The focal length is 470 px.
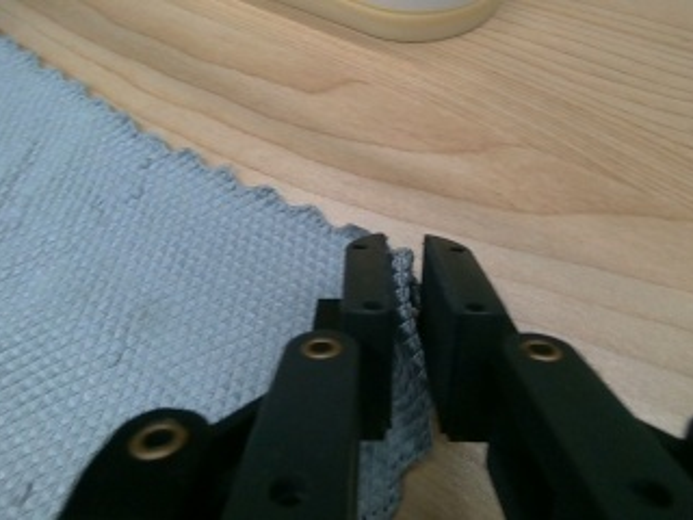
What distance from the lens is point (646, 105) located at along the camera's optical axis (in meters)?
0.139

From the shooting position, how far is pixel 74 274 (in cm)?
10.7

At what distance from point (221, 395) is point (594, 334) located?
83 millimetres

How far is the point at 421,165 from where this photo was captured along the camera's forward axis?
134mm

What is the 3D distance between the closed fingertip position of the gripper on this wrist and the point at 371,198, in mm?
30

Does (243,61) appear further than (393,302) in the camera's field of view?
Yes

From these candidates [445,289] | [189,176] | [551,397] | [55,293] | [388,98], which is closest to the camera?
[551,397]

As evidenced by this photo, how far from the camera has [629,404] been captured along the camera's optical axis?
9.8 cm

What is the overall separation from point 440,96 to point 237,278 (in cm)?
8.9

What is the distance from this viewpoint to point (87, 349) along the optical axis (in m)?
0.097

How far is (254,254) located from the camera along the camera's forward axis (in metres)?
0.106

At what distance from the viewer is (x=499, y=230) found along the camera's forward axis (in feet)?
0.399

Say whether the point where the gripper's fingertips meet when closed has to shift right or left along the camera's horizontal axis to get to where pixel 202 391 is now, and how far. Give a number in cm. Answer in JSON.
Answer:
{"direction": "left", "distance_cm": 4.1}

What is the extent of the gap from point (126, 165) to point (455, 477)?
11.3 cm

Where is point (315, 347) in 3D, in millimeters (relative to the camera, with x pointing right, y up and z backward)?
(-5, -13, -69)

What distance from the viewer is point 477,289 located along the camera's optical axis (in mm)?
79

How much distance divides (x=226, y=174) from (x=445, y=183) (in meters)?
0.059

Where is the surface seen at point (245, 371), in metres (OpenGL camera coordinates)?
(-0.020, -0.022, -0.093)

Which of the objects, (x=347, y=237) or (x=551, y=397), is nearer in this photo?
(x=551, y=397)

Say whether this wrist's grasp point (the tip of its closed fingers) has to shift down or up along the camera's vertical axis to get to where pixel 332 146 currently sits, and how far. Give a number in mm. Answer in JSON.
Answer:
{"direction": "up", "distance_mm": 40}

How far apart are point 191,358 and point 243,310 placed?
0.045 ft

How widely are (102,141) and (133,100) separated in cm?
2.5

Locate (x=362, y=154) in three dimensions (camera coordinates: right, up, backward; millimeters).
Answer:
(5, 31, -138)

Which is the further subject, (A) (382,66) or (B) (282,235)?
(A) (382,66)

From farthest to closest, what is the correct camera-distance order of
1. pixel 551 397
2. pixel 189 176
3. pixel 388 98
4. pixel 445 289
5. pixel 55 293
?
1. pixel 388 98
2. pixel 189 176
3. pixel 55 293
4. pixel 445 289
5. pixel 551 397

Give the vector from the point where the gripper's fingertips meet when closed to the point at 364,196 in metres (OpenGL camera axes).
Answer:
(-0.008, 0.024, -0.018)

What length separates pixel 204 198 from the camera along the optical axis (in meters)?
0.120
